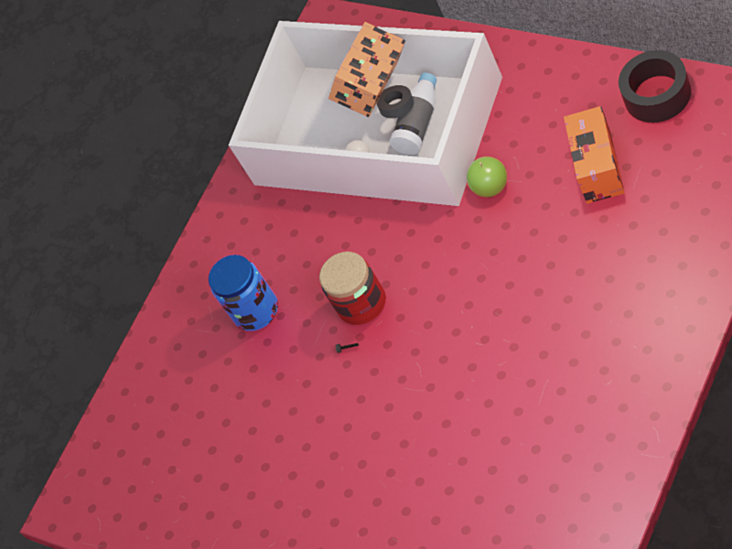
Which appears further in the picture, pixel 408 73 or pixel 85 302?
pixel 85 302

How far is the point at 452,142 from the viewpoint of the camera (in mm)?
3004

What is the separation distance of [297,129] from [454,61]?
0.30 m

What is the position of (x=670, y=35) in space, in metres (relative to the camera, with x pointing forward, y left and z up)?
(3.601, -0.584, 0.459)

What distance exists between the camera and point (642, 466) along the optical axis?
8.900 feet

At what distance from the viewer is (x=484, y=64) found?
309.0 cm

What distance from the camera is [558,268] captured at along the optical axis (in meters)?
2.93

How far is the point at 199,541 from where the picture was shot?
2.88m

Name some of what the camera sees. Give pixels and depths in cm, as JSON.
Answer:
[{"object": "box", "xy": [366, 69], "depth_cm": 307.4}, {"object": "jar", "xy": [242, 292], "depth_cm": 296.8}]

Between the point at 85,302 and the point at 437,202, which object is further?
the point at 85,302

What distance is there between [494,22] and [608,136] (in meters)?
0.93

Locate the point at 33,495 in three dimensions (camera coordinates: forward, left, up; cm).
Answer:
(386.0, 68.4, -45.4)

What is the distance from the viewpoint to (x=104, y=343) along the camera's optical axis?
400.7 cm

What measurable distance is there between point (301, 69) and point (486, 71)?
373 millimetres

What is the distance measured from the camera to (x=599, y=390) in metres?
2.80

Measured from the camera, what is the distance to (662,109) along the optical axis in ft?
9.81

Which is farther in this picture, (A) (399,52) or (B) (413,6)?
(B) (413,6)

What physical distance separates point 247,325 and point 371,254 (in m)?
0.23
